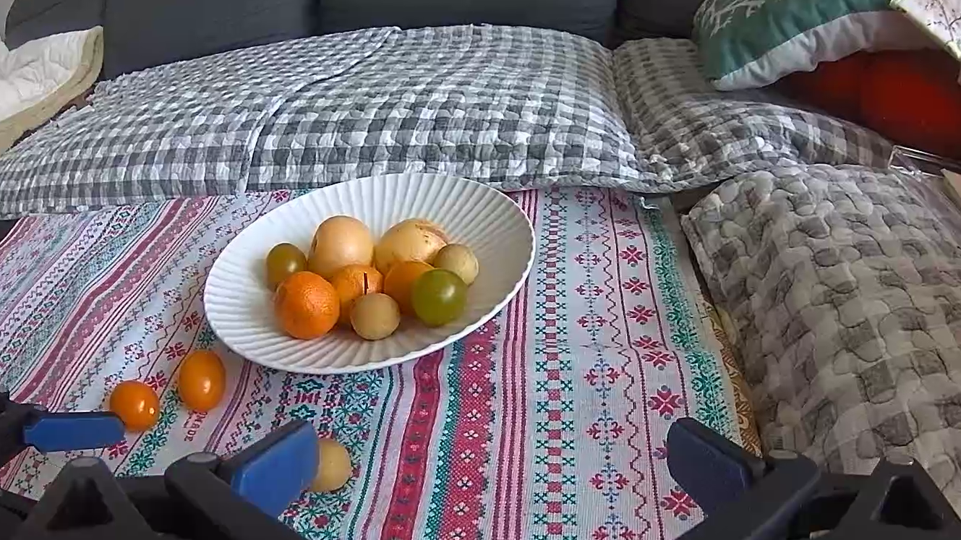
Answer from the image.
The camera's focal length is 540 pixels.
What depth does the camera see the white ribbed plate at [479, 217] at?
About 370 mm from the camera.

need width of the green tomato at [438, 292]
Something like 29 mm.

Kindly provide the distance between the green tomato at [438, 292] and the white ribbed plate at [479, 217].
Looks like 109 mm.

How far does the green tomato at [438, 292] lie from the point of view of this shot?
The camera is 276 mm from the green tomato at [438, 292].

